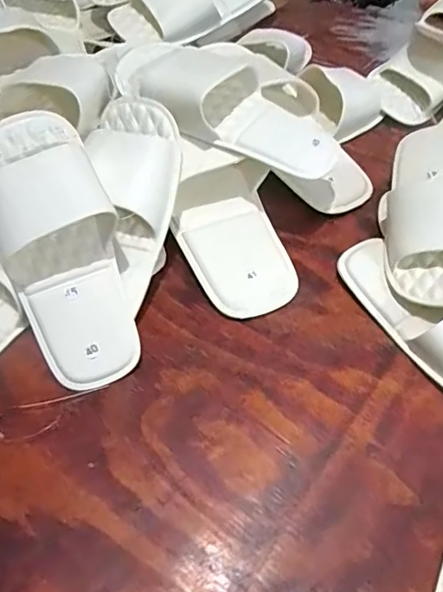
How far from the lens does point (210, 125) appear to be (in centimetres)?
47.4

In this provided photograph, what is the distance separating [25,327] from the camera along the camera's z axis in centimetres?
44.9

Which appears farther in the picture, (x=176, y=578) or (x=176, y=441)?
(x=176, y=441)

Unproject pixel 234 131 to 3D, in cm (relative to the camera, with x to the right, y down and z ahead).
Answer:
(1.3, -15.6, 47.5)

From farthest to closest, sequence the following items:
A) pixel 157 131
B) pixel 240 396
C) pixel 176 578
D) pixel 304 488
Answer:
pixel 157 131 → pixel 240 396 → pixel 304 488 → pixel 176 578

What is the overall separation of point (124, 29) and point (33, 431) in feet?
1.964

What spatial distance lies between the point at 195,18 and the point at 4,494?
66.9 cm

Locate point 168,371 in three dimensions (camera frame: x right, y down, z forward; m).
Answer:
(-0.046, 0.066, 0.428)

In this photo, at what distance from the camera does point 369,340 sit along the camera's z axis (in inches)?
17.49

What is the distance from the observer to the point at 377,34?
74.8 centimetres

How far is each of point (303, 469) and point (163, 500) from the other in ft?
0.357

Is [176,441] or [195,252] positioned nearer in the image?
[176,441]

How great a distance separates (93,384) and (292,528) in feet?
0.646

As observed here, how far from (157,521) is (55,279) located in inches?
8.34

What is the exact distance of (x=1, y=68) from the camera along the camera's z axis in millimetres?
557

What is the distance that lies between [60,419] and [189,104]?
0.302m

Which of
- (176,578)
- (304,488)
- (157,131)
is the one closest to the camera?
(176,578)

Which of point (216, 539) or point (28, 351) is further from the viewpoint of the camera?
point (28, 351)

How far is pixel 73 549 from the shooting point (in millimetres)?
346

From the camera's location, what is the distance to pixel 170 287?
48.0 centimetres

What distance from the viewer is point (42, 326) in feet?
1.363

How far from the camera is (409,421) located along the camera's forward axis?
1.309 feet

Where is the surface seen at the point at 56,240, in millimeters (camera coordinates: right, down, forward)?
(-138, -46, 415)
